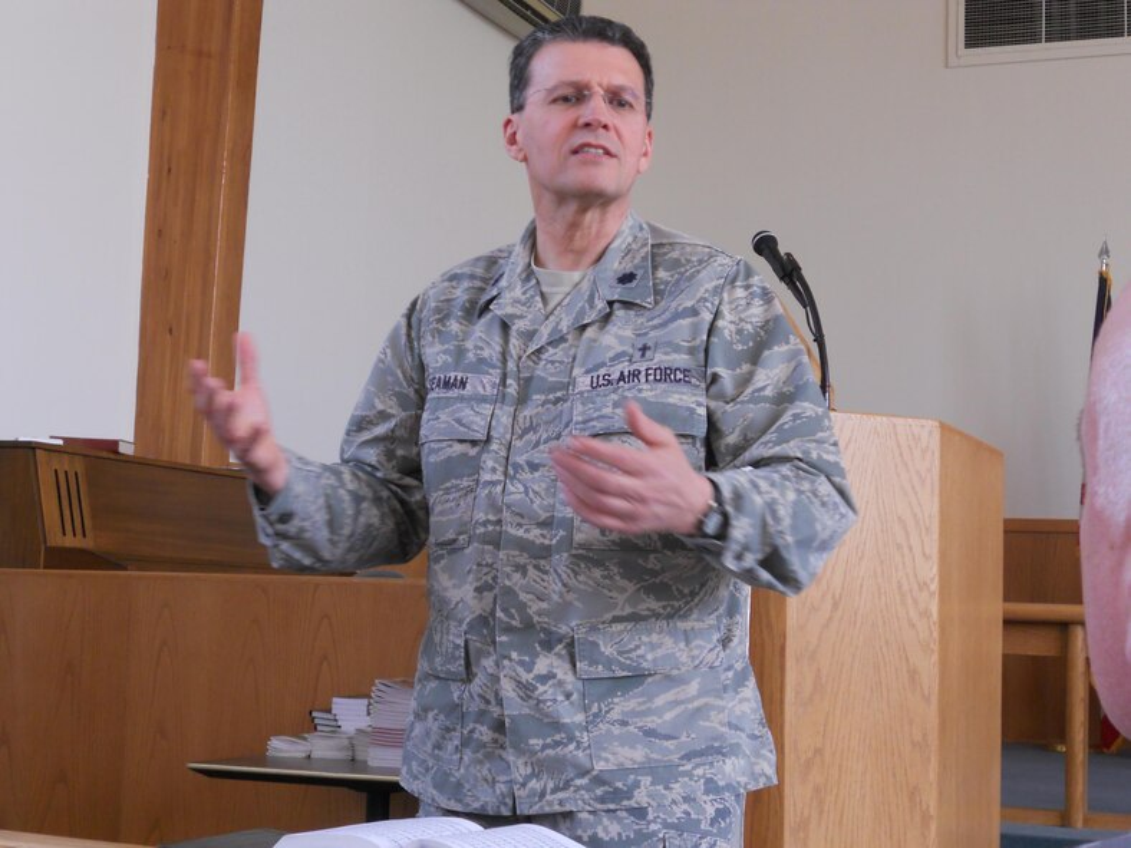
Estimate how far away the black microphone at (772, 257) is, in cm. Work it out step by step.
Opposite edges: (751, 239), (789, 283)
Real span across the line of sight ≈ 14.1 cm
Apparent span = √((789 − 751)² + (283 − 239)²) = 58 px
Focal length ≈ 1500 px
Depth = focal length × real span ÷ apparent span = 1500 × 14.1 ÷ 58 = 364.7 cm
